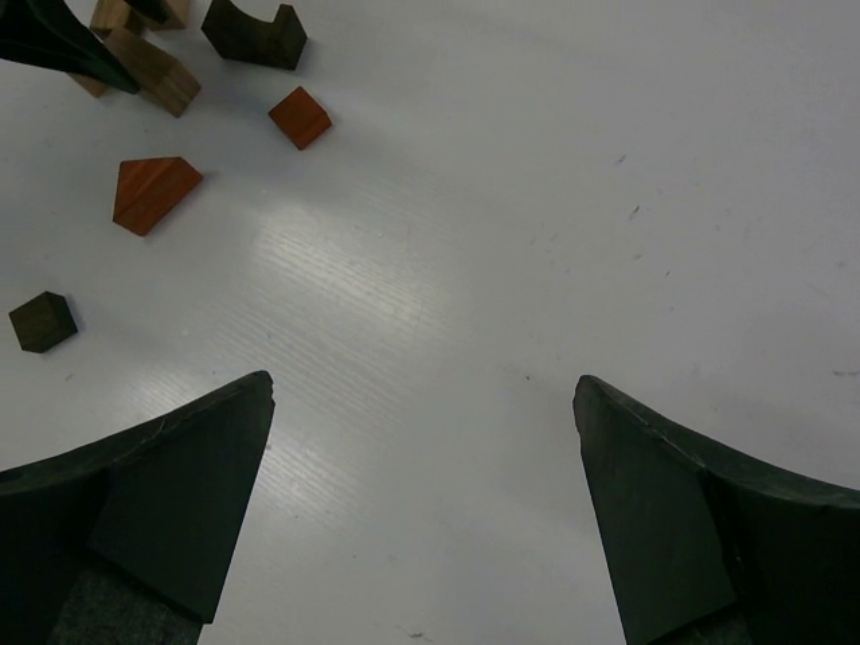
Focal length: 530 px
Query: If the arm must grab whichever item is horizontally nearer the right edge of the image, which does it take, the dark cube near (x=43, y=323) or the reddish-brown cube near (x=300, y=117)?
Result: The reddish-brown cube.
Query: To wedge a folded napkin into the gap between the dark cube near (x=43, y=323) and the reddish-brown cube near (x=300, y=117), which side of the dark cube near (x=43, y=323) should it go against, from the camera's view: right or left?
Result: Right.
